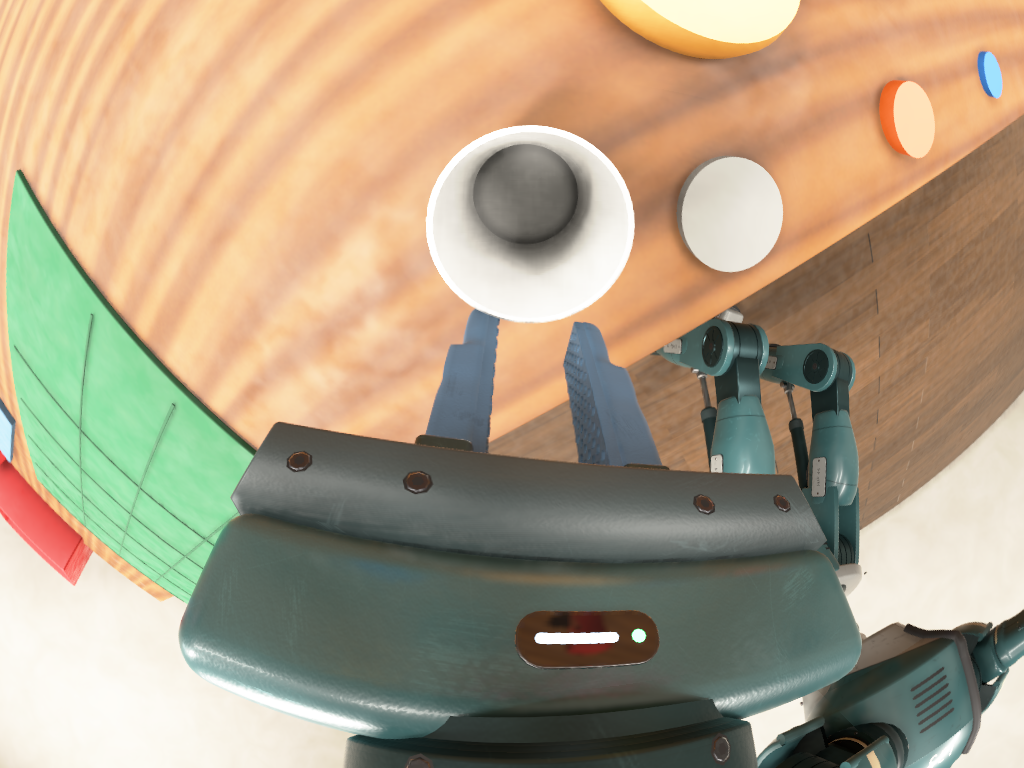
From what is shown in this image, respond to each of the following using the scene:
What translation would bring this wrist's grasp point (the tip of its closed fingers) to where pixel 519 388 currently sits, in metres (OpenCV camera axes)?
(-0.003, 0.021, 0.117)

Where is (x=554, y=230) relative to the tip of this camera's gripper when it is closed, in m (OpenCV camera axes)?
(0.015, -0.063, 0.044)

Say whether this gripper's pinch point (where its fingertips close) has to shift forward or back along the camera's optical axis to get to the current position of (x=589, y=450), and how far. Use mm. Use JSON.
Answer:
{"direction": "back", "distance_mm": 47}

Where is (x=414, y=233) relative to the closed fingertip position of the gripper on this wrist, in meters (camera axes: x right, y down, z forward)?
(-0.063, -0.067, 0.054)

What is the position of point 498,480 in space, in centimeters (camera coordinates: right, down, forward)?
(-0.2, 1.6, 6.3)

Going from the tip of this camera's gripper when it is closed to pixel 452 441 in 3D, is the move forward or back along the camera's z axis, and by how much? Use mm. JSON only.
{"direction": "back", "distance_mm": 71}

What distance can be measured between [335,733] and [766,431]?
4.570m

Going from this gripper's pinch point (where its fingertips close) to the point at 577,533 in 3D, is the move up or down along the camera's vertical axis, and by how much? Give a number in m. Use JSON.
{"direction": "down", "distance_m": 0.041}

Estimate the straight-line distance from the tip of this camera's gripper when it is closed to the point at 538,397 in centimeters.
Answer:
12.5

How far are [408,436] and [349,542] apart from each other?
256 mm

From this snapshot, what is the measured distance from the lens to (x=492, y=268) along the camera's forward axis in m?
0.164

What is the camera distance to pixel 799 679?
3.5 centimetres

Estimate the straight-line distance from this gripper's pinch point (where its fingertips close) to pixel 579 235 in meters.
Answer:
0.059

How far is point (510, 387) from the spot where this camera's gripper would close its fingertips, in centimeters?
11.9

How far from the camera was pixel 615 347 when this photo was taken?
9.77 inches

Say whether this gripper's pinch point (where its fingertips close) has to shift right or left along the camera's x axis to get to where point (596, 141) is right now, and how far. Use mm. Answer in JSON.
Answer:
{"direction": "right", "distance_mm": 36}

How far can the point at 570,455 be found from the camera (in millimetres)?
1433

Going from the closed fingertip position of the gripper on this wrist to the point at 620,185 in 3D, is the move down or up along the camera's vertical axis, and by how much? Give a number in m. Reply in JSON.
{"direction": "up", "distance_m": 0.044}

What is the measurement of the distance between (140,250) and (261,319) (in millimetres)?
133

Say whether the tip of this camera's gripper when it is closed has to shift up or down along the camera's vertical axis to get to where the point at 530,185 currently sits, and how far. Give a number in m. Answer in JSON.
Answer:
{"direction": "up", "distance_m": 0.083}
